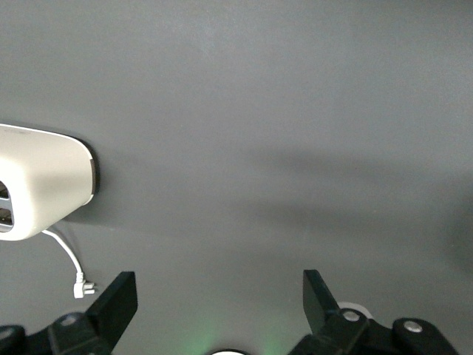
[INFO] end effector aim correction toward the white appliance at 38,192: 27.0 cm left, then 2.5 cm up
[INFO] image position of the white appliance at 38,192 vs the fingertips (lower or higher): higher
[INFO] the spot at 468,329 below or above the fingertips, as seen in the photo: below
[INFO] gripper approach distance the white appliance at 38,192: 23.4 cm
